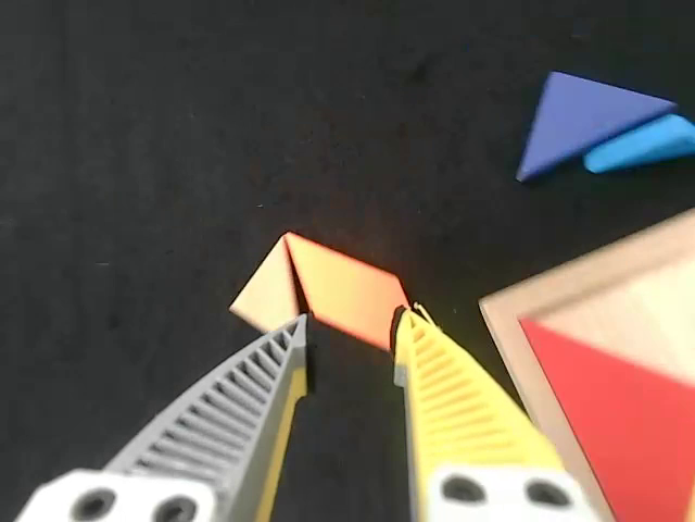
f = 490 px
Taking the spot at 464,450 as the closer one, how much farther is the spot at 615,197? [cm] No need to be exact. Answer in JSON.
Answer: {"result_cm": 11}
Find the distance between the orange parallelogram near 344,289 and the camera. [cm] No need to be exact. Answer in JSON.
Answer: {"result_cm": 19}
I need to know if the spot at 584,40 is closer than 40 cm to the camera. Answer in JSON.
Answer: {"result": true}
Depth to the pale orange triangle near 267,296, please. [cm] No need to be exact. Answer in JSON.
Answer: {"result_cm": 19}
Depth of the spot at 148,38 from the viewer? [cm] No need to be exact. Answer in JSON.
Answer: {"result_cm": 23}
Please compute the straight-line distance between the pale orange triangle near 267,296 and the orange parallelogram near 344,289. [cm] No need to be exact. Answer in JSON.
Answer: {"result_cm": 3}
